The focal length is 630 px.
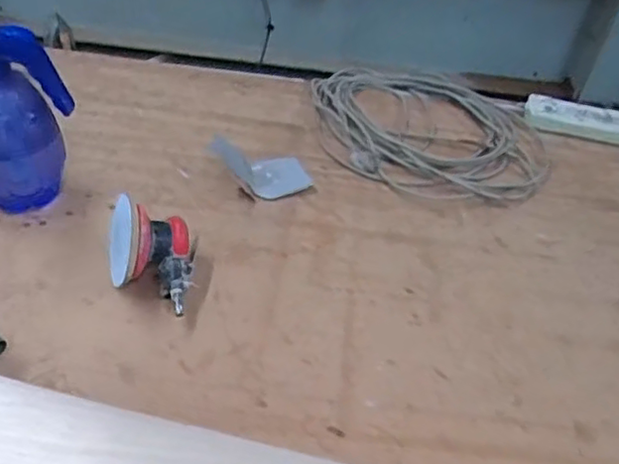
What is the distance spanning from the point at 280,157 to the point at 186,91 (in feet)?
0.916

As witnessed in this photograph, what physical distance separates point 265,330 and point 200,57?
83.15 inches

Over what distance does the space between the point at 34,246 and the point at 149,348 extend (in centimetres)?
23.8

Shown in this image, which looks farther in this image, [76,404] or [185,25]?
[185,25]

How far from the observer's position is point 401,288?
33.48 inches

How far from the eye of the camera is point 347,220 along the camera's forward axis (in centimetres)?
94.6

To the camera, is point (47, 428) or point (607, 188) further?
point (607, 188)

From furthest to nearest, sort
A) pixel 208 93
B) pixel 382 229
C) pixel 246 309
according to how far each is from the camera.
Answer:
pixel 208 93, pixel 382 229, pixel 246 309

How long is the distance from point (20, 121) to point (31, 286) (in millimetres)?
212

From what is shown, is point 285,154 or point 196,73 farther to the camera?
point 196,73

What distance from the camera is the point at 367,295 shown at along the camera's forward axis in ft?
2.739

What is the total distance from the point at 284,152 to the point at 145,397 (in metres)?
0.478

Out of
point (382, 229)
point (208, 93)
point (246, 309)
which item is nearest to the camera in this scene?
point (246, 309)

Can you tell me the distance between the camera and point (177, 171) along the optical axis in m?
0.975

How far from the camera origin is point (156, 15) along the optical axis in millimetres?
2583

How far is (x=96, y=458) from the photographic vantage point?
0.549m

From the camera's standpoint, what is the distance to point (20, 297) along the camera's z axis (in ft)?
2.575

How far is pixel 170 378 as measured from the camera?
0.730 meters

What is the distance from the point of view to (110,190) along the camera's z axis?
938mm

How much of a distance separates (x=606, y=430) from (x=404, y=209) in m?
0.411

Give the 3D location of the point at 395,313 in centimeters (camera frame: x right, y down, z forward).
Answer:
(11.1, 10.6, 81.8)

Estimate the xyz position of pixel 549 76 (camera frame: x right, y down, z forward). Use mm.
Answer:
(946, -613, 2494)

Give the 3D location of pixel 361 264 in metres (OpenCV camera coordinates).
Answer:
(0.072, 0.044, 0.870)
